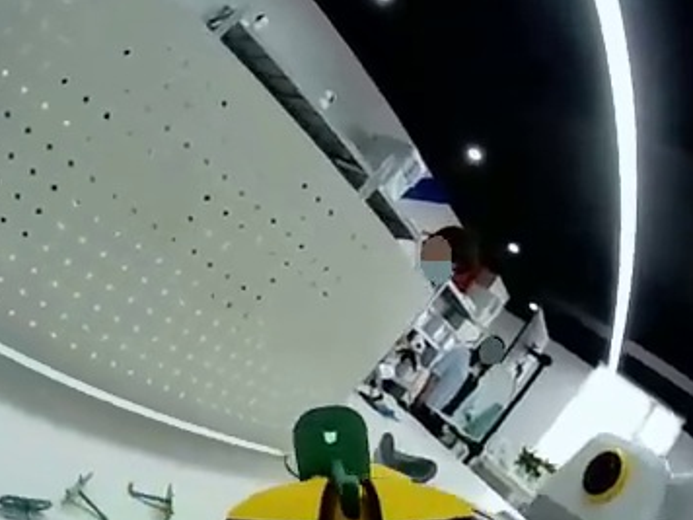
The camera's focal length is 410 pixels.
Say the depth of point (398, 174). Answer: about 315 cm
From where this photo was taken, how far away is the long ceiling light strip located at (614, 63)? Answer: about 143 cm
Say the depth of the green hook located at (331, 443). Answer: about 12 cm
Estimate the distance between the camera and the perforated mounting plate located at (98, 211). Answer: about 33 cm
